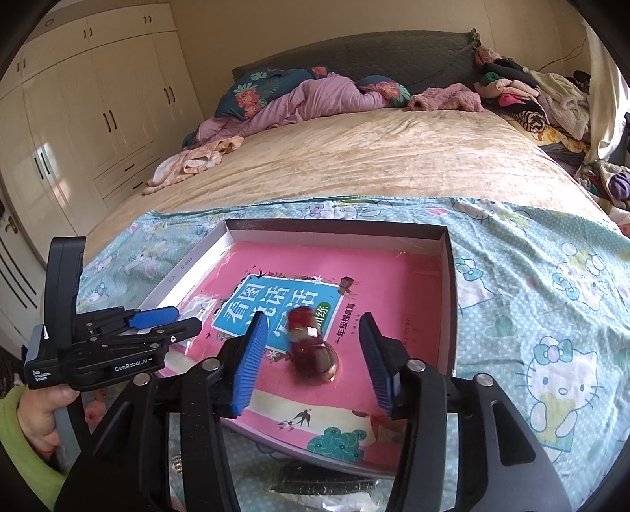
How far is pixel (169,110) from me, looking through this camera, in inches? 75.3 inches
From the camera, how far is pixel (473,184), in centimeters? 35.1 centimeters
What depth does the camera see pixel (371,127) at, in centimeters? 77.1 centimeters
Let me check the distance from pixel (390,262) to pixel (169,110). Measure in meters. 2.830 meters
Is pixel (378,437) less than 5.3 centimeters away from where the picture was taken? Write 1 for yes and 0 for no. 0
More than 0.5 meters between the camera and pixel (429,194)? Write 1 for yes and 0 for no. 0
